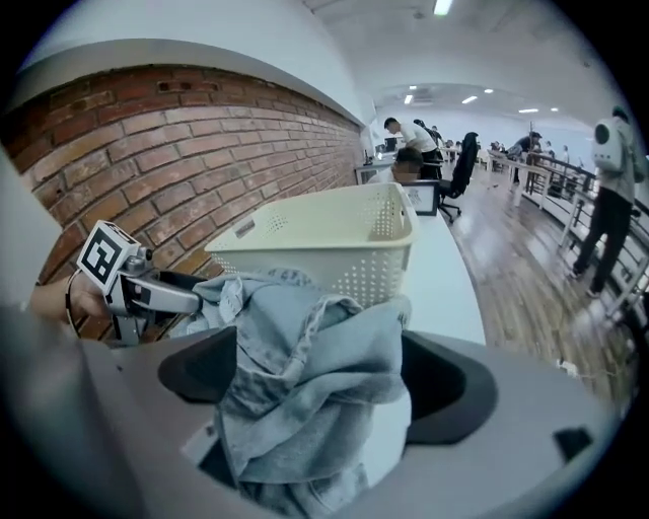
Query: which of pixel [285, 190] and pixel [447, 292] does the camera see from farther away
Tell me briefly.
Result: Pixel [285, 190] is deeper.
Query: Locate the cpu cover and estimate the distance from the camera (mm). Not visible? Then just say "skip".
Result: skip
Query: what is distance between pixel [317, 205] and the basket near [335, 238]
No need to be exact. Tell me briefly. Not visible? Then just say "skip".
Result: Estimated: 104 mm.
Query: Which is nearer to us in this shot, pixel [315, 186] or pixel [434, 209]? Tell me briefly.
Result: Pixel [434, 209].
